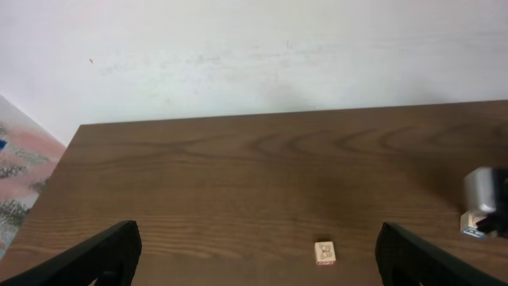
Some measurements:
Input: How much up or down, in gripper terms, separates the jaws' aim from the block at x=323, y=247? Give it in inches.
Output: down: 10.9
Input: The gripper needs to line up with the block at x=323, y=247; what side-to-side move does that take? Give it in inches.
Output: right: 4.5
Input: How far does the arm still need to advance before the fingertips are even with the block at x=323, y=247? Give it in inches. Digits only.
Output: 9.5
